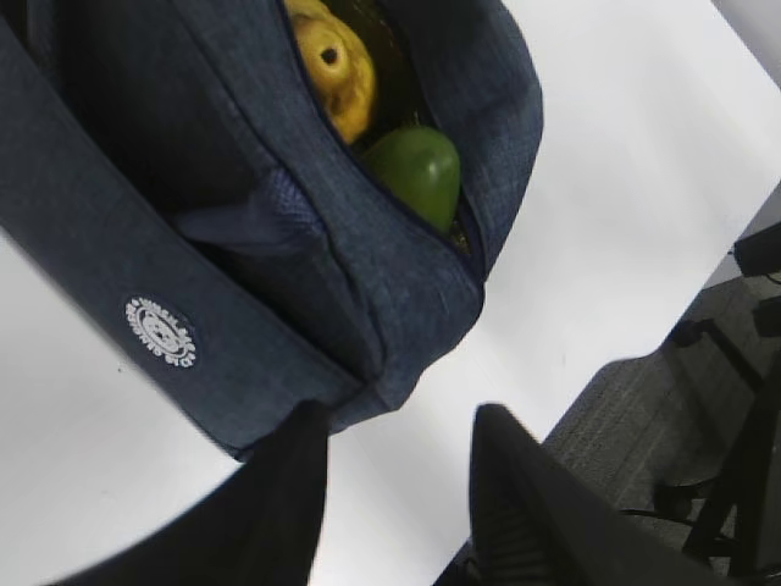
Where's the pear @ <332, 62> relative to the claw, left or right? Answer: left
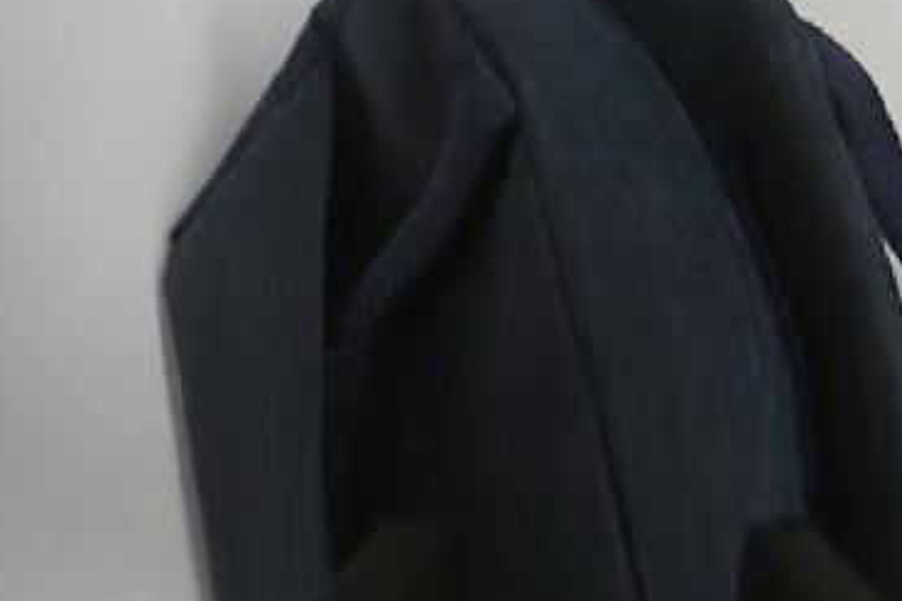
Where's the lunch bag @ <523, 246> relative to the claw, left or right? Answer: left
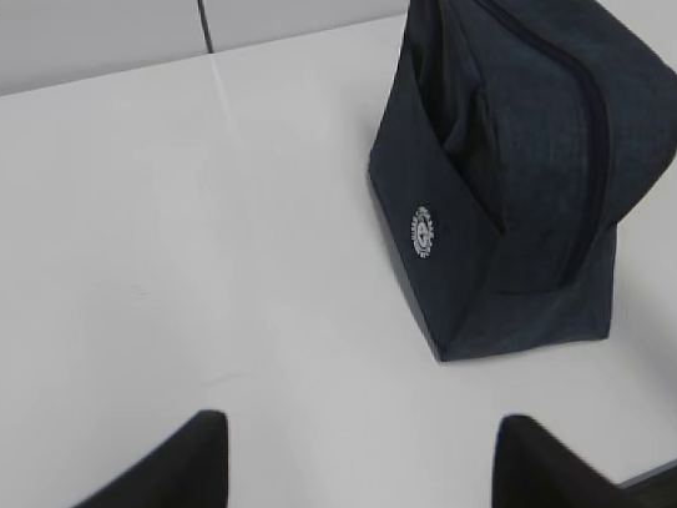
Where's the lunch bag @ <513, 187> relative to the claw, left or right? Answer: right
